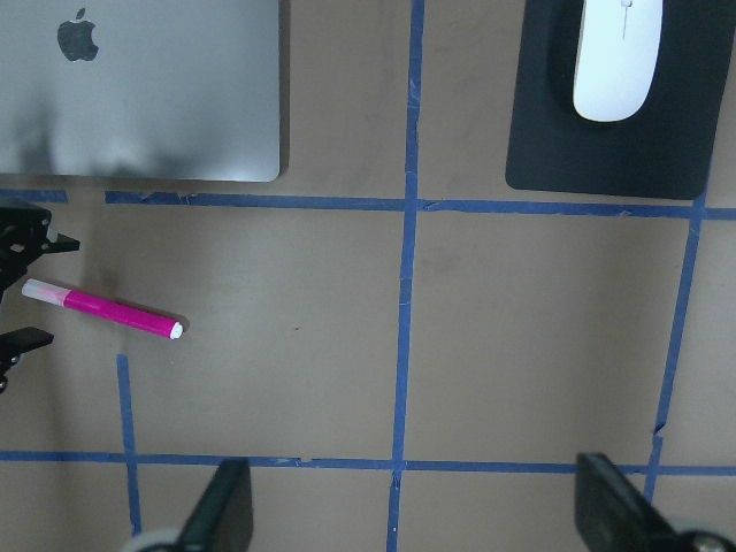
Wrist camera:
Q: How much should the hand move in the plane at right angles to the fingers to point right at the mouse at pixel (619, 29) (cm)? Round it.
A: right by 17 cm and up by 21 cm
Q: Estimate depth: the mouse at pixel (619, 29). Measure in cm. Round it.
A: 39 cm
